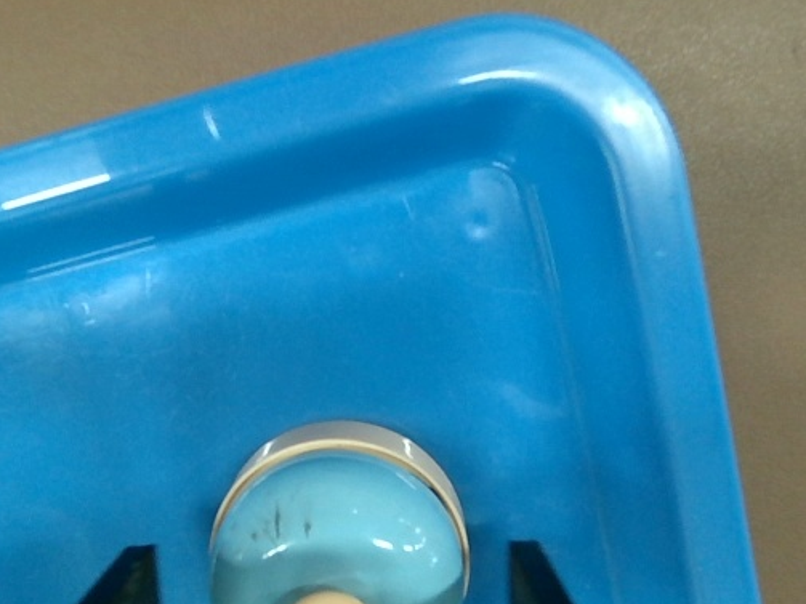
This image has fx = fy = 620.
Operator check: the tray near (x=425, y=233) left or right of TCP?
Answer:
Right.
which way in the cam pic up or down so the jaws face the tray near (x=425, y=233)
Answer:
Up.
